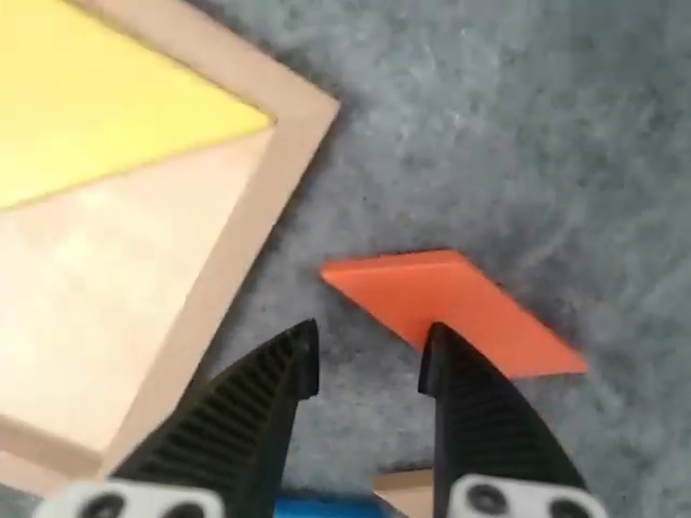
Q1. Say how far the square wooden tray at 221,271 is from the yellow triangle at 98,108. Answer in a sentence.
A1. A string stretched from the square wooden tray at 221,271 to the yellow triangle at 98,108 would measure 4.2 cm.

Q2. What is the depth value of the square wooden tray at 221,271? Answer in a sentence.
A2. The camera sees the square wooden tray at 221,271 at a depth of 11.4 cm.

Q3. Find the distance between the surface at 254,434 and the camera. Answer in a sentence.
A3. In camera coordinates, the surface at 254,434 has a depth of 8.7 cm.

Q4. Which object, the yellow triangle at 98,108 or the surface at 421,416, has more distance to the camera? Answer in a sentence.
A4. Between the yellow triangle at 98,108 and the surface at 421,416, the one lying at greater depth is the surface at 421,416.

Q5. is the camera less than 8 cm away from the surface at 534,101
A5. No

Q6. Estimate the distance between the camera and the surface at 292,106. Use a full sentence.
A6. The camera's distance to the surface at 292,106 comes out to 10.5 cm.

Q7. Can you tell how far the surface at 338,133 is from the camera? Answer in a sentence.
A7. Seen from the camera, the surface at 338,133 lies at a depth of 11.5 cm.

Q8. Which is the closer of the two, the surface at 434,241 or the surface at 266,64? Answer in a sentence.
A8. From the camera's viewpoint, the closer of the surface at 434,241 and the surface at 266,64 is the surface at 266,64.

